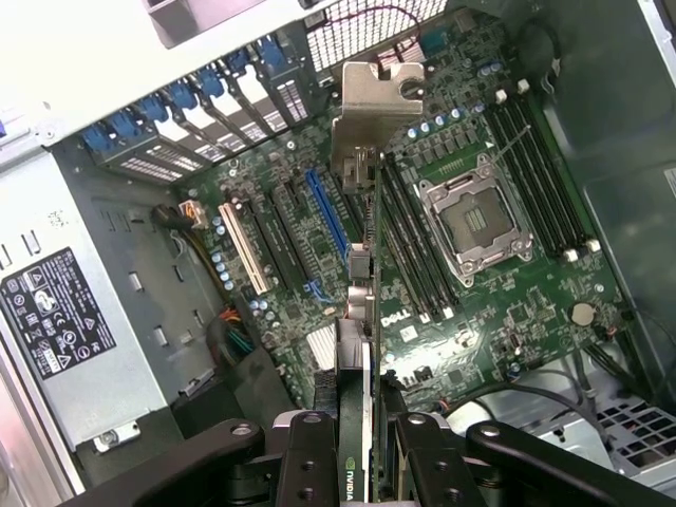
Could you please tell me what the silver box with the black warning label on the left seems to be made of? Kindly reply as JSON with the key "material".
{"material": "metal"}
Could you figure out which of the point at <352, 41> and the motherboard near <511, 312> is farther away?
the motherboard near <511, 312>
How far does the point at <113, 449> lie from the point of view of this shot in inches?
9.5 inches
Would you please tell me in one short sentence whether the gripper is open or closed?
The gripper is closed on the item between its fingers.
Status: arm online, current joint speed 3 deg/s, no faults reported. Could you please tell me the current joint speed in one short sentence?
The current joint speed is 3 deg/s.
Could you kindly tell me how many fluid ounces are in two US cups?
16 US fluid ounces
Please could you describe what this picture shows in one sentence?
A black gripper holds an NVIDIA graphics card edge-on above a green motherboard inside an open computer case.
